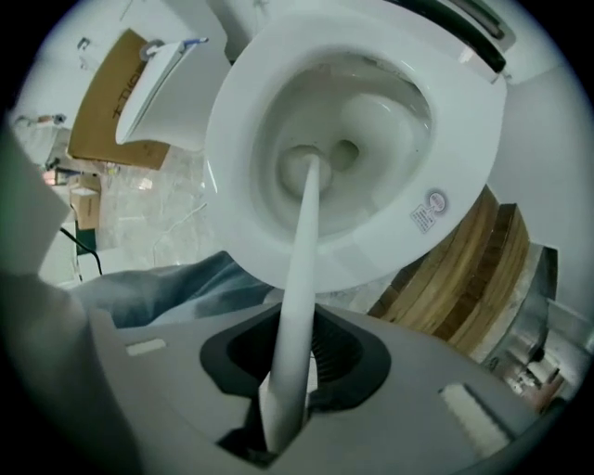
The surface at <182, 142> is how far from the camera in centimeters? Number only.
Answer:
46.4
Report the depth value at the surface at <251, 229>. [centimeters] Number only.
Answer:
15.2
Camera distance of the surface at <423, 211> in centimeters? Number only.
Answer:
11.1
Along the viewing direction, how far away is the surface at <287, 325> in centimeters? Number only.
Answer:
8.9
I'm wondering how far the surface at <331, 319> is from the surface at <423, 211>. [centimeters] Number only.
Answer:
13.2
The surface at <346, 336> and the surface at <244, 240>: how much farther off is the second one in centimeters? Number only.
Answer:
9.0
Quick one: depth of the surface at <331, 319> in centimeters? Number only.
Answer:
7.6
